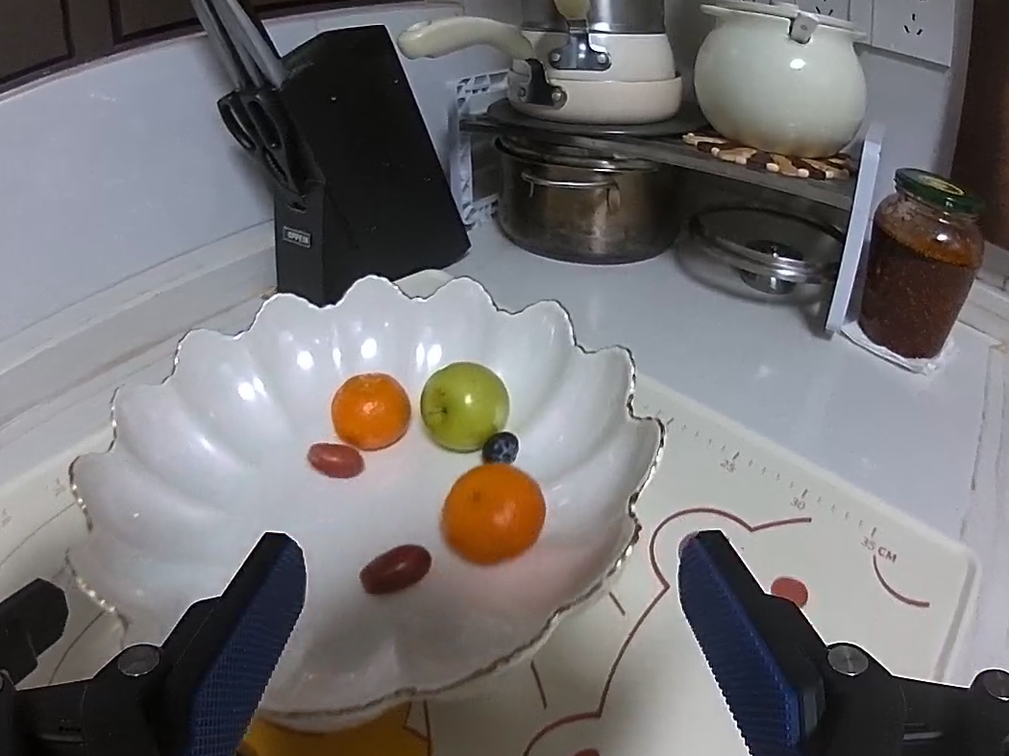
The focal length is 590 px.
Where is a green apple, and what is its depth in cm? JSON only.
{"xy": [464, 405], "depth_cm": 31.3}
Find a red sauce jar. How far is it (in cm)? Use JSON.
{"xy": [921, 261], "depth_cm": 36.3}
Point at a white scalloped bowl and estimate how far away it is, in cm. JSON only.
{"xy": [195, 468], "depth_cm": 30.8}
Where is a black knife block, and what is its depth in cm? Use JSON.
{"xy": [368, 180], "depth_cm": 44.4}
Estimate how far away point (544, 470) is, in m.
0.313
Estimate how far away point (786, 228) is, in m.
0.502
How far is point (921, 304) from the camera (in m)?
0.378
